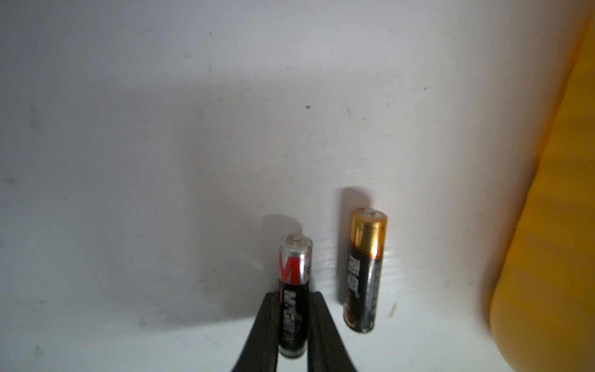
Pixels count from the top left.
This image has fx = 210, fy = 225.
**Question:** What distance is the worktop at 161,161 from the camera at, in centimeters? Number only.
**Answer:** 7.7

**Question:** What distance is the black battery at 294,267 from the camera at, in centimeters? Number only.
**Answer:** 7.8

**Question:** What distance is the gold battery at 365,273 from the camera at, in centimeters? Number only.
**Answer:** 8.3

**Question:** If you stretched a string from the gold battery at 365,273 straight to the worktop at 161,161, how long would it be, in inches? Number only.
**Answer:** 3.4

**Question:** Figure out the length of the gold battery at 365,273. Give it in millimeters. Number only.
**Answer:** 51

